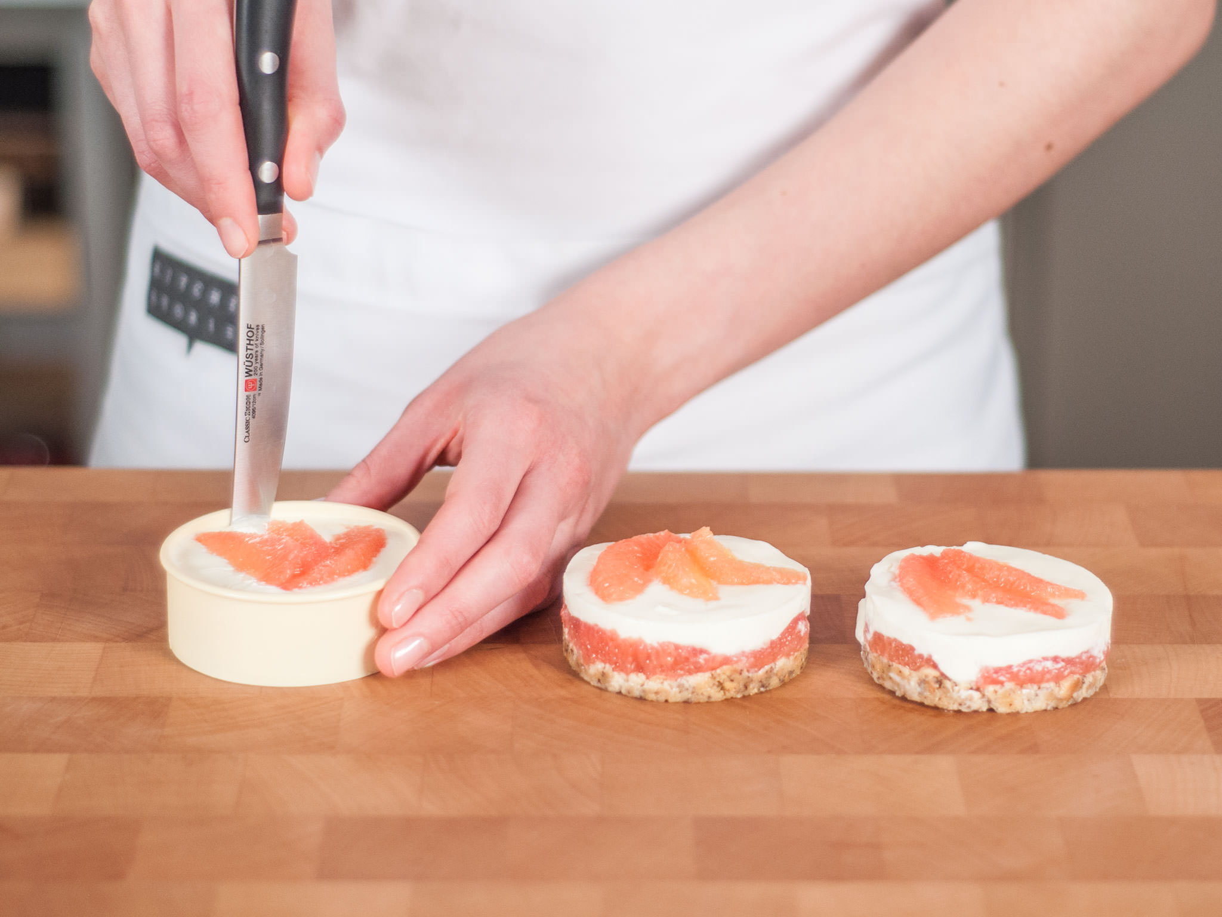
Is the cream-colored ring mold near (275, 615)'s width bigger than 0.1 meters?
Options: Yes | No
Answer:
No
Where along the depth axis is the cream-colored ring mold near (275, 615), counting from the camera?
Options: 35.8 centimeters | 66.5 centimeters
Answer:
66.5 centimeters
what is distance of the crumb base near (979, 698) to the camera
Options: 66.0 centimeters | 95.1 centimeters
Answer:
66.0 centimeters
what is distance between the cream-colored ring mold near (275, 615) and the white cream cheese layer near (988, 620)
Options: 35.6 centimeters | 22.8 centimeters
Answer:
22.8 centimeters
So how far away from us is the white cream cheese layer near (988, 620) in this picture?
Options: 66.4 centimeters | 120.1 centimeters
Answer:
66.4 centimeters
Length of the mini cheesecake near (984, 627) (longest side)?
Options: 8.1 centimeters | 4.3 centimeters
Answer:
8.1 centimeters
